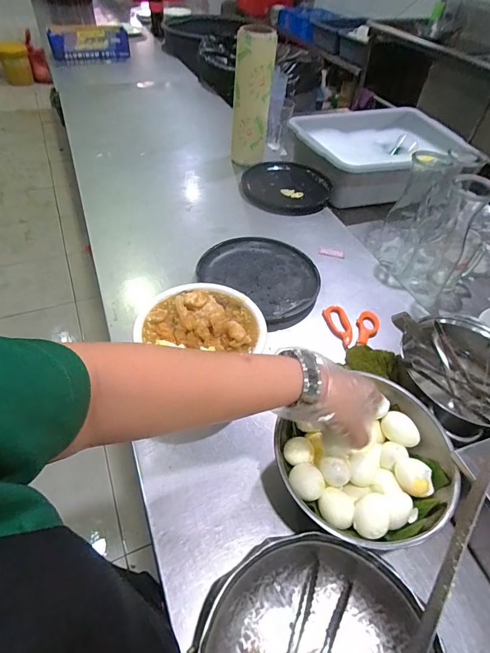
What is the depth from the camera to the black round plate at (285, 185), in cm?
101.2
